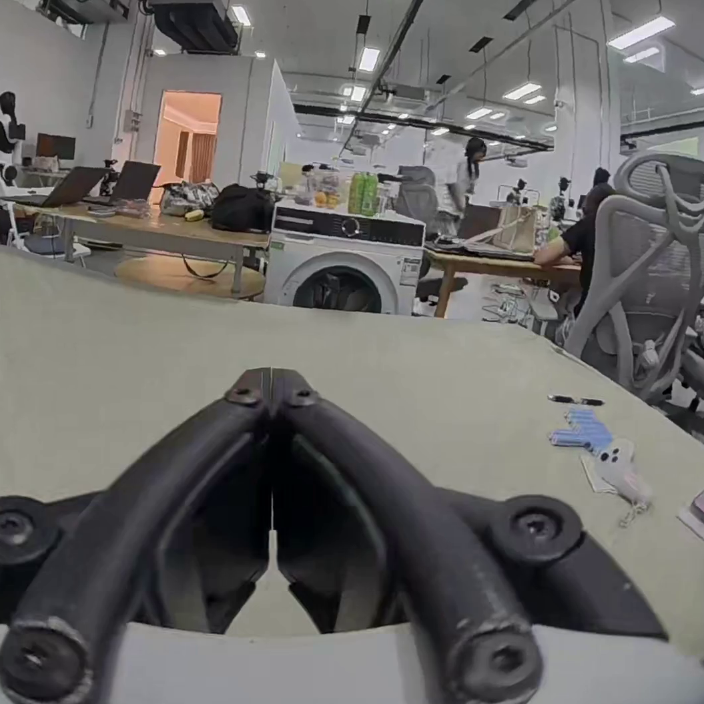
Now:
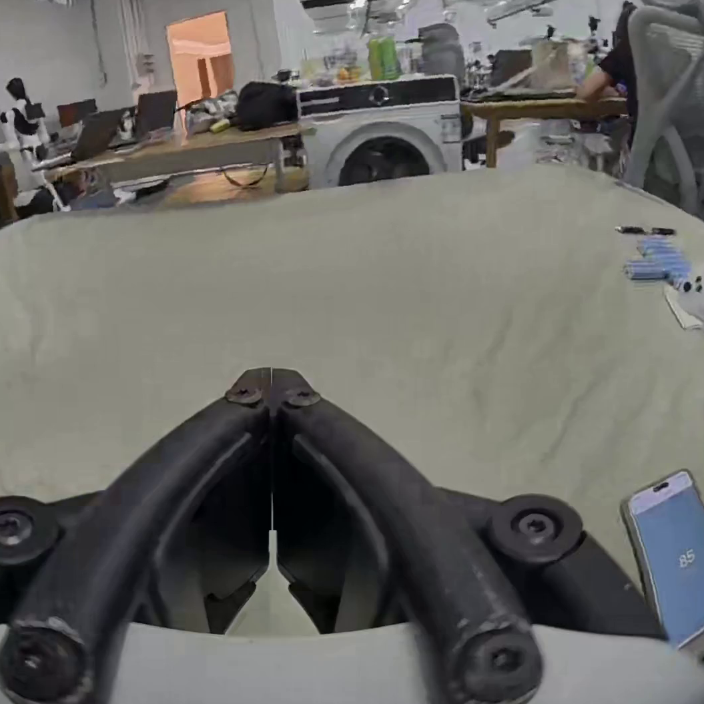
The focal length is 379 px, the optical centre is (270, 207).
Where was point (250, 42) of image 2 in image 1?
[237, 130]
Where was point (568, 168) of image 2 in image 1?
[513, 330]
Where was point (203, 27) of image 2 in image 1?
[197, 102]
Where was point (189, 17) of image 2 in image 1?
[187, 89]
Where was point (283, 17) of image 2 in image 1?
[274, 115]
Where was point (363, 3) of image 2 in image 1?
[351, 120]
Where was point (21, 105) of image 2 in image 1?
[5, 120]
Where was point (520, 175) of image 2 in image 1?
[467, 330]
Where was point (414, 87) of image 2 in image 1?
[385, 227]
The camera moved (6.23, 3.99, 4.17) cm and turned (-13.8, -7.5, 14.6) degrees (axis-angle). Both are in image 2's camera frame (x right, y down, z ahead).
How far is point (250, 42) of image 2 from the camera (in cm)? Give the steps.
Same point in image 1: (237, 130)
Lens distortion: too large to triangulate
Estimated depth: about 590.4 cm
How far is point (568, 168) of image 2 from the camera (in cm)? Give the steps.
Same point in image 1: (513, 330)
Lens distortion: too large to triangulate
Estimated depth: about 89.1 cm
